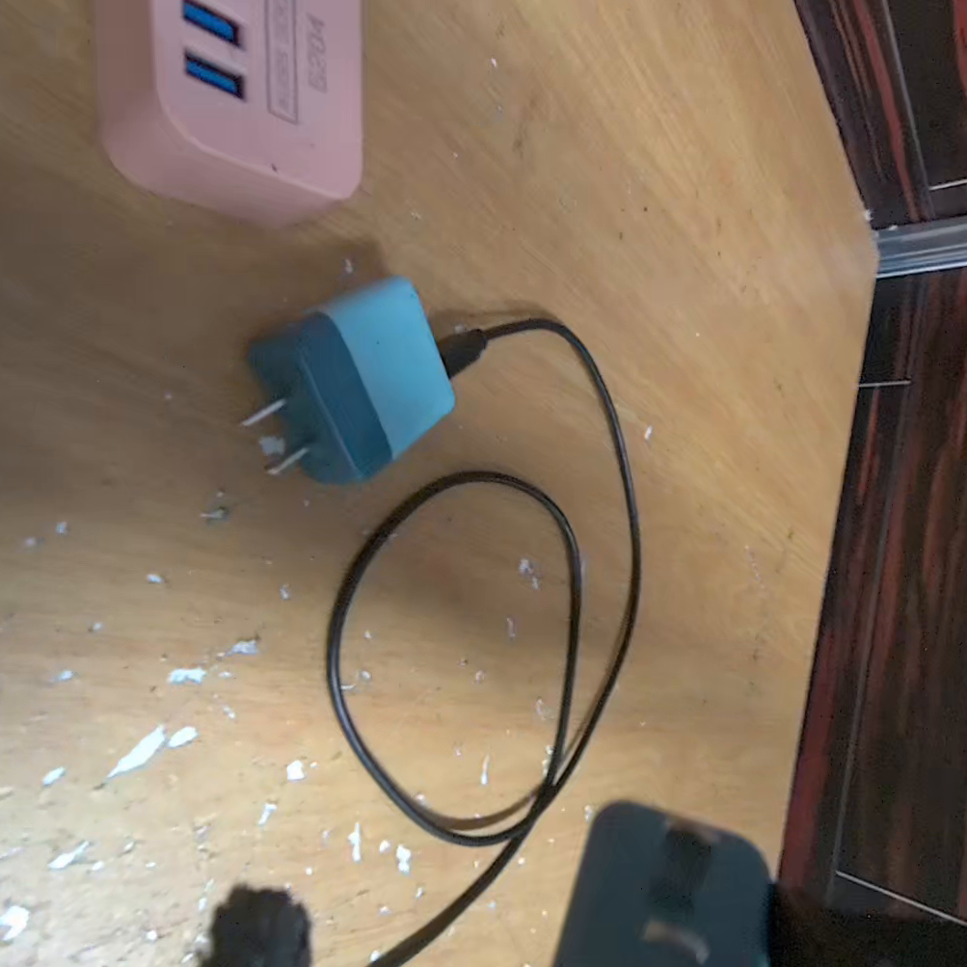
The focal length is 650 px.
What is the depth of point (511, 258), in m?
0.247
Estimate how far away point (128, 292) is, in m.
0.151
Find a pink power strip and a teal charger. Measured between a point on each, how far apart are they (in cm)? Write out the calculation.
Pink power strip: at (228, 48), depth ~ 13.4 cm
Teal charger: at (351, 369), depth ~ 16.8 cm
Difference across the image ~ 5.6 cm
Depth difference = 16.8 - 13.4 = 3.4 cm
Total distance = sqrt(difference across the image**2 + depth difference**2) = sqrt(5.6**2 + 3.4**2) = 6.6 cm
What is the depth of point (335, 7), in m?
0.150
